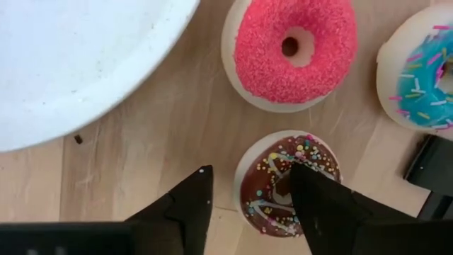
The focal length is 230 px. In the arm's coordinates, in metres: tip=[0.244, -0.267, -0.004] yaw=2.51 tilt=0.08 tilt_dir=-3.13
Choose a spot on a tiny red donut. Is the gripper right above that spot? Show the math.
Tiny red donut: at (284, 83)
Spot straight below the gripper: (249, 169)
Error right in the picture ≈ 0.009 m
Error up in the picture ≈ 0.042 m
Picture right, in the arm's axes = (cos(yaw), sin(yaw)) = (cos(2.51), sin(2.51)) = (-0.807, 0.590)
Picture up, in the arm's axes = (-sin(yaw), cos(yaw)) = (-0.590, -0.807)
Move = error right · picture right + error up · picture up = 0.009 · (-0.807, 0.590) + 0.042 · (-0.590, -0.807) = (-0.032, -0.029) m
New position = tip + move = (0.244, -0.267) + (-0.032, -0.029) = (0.212, -0.296) m
Length of the move = √((-0.032)² + (-0.029)²) = 0.043 m
Lined up (within 0.02 m)? 0.043 ≥ 0.02, so no
